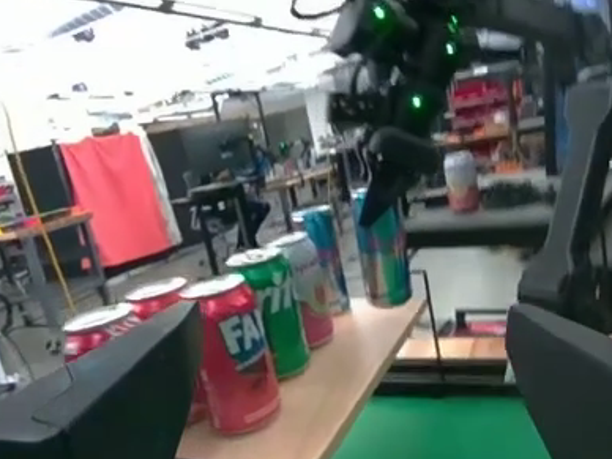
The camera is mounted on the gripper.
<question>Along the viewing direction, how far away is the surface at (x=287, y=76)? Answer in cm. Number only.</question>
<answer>508.9</answer>
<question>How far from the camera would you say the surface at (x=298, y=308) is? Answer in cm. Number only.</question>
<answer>50.7</answer>
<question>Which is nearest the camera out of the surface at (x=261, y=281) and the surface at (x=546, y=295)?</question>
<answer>surface at (x=261, y=281)</answer>
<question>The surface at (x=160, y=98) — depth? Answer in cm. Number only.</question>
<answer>505.5</answer>
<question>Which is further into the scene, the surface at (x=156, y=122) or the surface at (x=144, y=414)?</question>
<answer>surface at (x=156, y=122)</answer>
